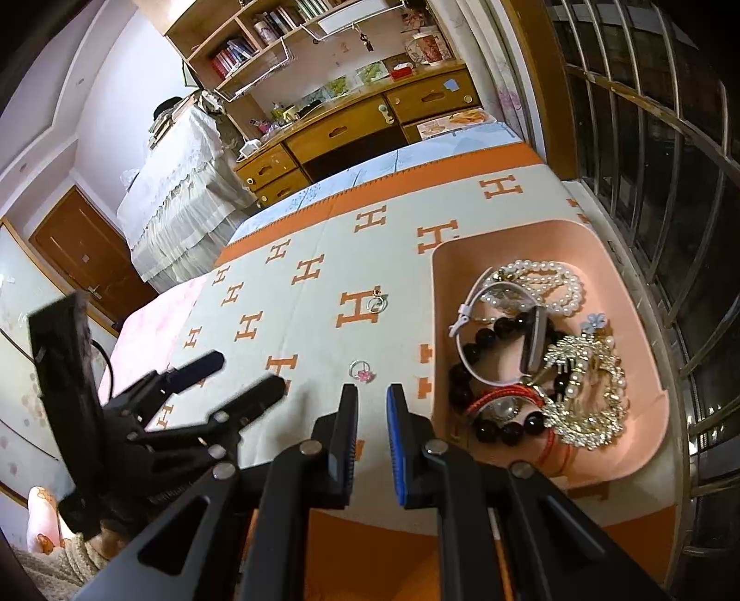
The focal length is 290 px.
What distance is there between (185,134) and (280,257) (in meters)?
1.444

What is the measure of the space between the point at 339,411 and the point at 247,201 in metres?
1.581

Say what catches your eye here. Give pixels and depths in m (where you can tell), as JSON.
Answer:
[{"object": "pink stone", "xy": [362, 374], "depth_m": 0.231}, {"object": "pink tray", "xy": [601, 270], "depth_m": 0.146}, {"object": "pearl necklace", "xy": [550, 281]}, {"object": "gold chain", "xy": [588, 401]}]

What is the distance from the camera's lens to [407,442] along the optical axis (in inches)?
3.29

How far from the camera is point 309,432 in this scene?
8.69 inches

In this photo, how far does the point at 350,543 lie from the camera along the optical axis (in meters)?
0.151

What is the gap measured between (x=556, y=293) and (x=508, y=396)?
9.8 cm

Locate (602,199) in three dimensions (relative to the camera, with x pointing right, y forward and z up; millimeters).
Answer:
(675, 566, 347)

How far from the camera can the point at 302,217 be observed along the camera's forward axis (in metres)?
0.474

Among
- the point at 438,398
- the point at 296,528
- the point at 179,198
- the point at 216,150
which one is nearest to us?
the point at 296,528

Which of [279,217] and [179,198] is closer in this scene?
[279,217]

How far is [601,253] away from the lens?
13.9 centimetres

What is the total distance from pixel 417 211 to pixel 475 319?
0.181 meters

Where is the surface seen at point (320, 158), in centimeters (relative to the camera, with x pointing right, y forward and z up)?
(-23.8, 115.7, 74.5)

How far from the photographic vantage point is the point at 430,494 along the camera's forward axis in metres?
0.065

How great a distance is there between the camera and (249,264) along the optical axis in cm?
47.1

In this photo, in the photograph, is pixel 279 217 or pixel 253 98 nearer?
pixel 279 217

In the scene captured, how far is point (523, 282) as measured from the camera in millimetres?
203
